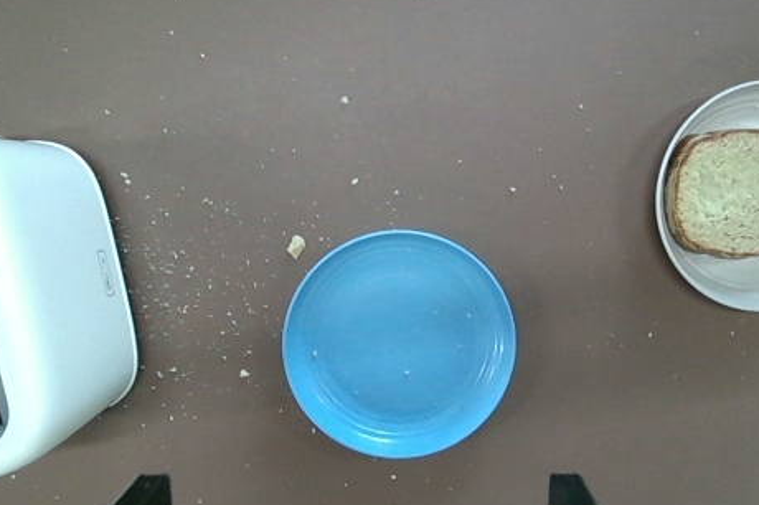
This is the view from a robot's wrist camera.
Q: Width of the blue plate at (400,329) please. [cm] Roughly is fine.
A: Roughly 20 cm
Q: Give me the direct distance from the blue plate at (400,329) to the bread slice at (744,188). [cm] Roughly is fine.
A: Roughly 32 cm
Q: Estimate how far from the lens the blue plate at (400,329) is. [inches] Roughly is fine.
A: Roughly 22 in
